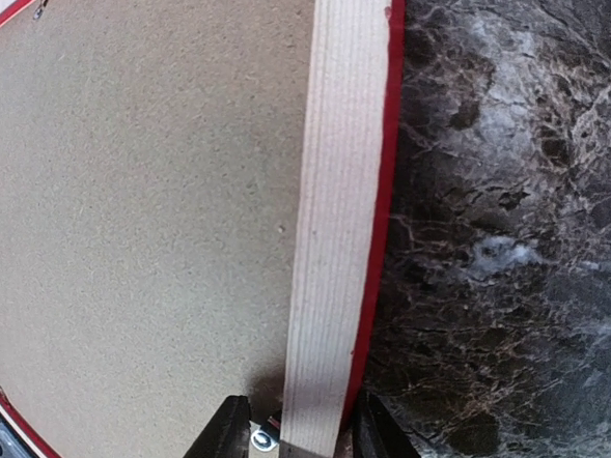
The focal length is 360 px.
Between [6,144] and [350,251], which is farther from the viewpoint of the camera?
[6,144]

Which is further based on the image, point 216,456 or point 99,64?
point 99,64

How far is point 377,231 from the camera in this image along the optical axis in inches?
2.80

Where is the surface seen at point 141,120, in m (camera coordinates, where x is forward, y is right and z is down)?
(0.099, -0.051, -0.034)

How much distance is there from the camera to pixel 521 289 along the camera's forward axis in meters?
0.07

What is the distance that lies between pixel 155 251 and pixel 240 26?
0.234ft

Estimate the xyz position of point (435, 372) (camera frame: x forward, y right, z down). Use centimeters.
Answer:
(8.6, 3.5, 3.8)

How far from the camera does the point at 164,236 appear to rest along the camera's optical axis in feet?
0.34

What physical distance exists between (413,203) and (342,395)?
48 mm

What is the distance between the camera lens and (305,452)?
0.08m

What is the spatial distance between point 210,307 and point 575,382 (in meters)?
0.11

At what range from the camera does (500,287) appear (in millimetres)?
77

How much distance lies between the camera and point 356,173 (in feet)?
0.22

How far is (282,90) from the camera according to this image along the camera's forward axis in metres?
0.08

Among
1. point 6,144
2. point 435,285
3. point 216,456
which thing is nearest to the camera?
point 216,456

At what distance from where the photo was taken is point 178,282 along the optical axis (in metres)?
0.10

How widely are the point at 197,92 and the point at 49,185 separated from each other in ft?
0.28

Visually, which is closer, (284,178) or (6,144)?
(284,178)

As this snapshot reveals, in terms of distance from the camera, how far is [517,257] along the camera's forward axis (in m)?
0.07

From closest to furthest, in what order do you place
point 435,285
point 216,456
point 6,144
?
point 216,456, point 435,285, point 6,144

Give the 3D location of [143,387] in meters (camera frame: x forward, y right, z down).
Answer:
(0.119, -0.063, 0.061)

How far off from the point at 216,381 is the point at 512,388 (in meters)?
0.09

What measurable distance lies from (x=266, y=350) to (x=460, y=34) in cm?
9.7
